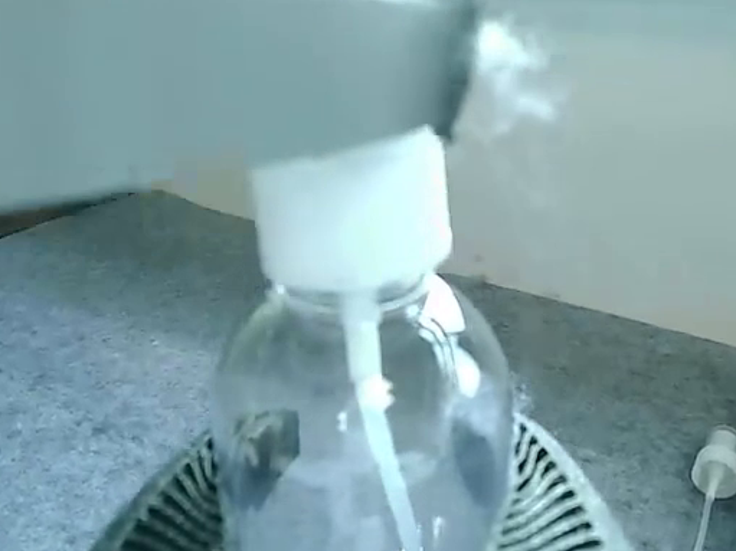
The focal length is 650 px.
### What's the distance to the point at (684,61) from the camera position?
41.1 centimeters.

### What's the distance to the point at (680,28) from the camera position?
40.5 centimeters.

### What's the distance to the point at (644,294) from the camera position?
48.6 centimeters.

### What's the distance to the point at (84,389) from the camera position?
44.1 centimeters.

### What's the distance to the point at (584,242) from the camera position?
50.0 centimeters.

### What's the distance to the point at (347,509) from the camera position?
8.5 centimeters.

